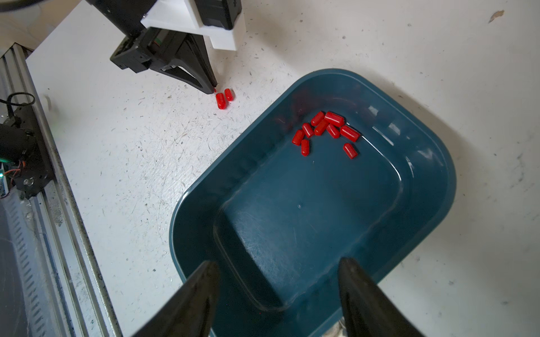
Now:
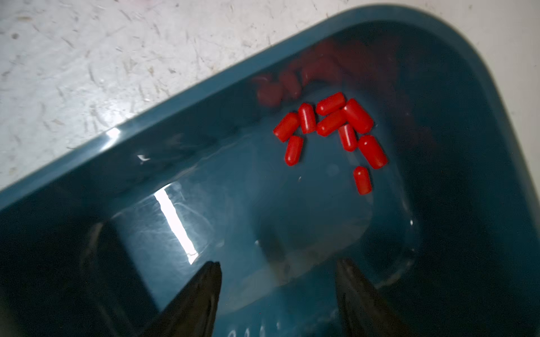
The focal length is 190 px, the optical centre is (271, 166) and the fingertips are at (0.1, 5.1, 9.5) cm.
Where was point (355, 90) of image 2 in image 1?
[328, 107]
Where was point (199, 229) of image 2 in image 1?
[266, 205]
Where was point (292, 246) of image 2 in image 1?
[323, 202]
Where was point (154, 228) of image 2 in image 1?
[244, 210]
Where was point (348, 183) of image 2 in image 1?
[343, 154]
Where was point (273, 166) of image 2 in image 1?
[297, 159]
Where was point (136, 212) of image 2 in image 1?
[233, 202]
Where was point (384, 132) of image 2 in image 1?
[353, 120]
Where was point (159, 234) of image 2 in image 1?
[246, 213]
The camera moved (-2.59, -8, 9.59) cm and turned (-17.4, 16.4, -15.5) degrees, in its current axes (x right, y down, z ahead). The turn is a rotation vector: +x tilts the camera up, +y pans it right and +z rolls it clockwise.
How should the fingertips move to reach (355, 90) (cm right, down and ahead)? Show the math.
In image 1: (328, 107)
Lens distortion: small
Corrected for the turn = (328, 107) rotated by (17.4, -16.4, 15.5) degrees = (299, 54)
Shift in x = 299 - 355 = -56 px
Pixels from centre = 299 - 271 = 28 px
Depth = (focal length × move right - pixels from centre × move ahead) / shift = (190 × (-2.59) - 28 × 9.59) / (-56) = (-492.1 - 268.52) / (-56) = -760.62 / (-56) = 13.6 cm
Right of the camera ≈ 6.0 cm
Down from the camera ≈ -5.0 cm
From the fingertips = (right, down, depth) - fingertips = (6.0, -5.0, 13.6) - (0.1, 5.1, 9.5) = (5.9, -10.1, 4.1) cm
Would closing now pinch that exact spot? no
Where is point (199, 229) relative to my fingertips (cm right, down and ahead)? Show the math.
In image 1: (266, 205)
Lens distortion: small
Corrected for the turn = (266, 205) rotated by (17.4, -16.4, 15.5) degrees = (207, 137)
Shift in y = 137 - 229 = -92 px
Pixels from centre = 137 - 166 = -29 px
Depth = (focal length × move down - pixels from centre × move ahead) / shift = (190 × (-8) - (-29) × 9.59) / (-92) = (-1520 - (-278.11)) / (-92) = -1241.89 / (-92) = 13.5 cm
Right of the camera ≈ -5.1 cm
Down from the camera ≈ 4.2 cm
From the fingertips = (right, down, depth) - fingertips = (-5.1, 4.2, 13.5) - (0.1, 5.1, 9.5) = (-5.2, -0.9, 4.0) cm
Would closing now pinch that exact spot? no
